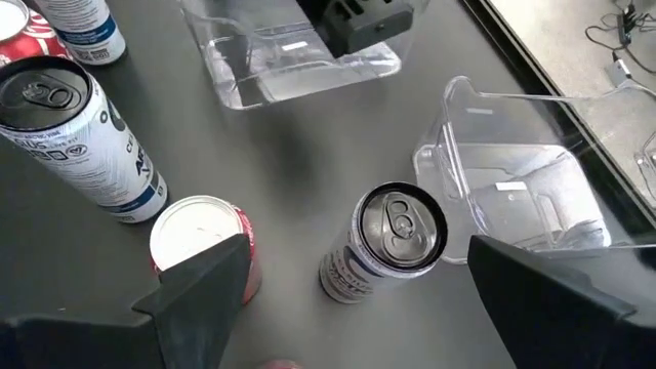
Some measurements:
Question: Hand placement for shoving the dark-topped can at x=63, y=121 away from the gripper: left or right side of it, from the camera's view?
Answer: right

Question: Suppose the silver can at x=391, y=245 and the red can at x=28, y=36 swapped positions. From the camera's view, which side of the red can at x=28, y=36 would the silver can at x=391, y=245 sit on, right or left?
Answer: left

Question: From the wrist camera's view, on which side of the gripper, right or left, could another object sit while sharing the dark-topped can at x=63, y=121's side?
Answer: left

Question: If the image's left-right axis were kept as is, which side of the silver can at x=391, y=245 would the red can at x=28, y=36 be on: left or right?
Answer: left

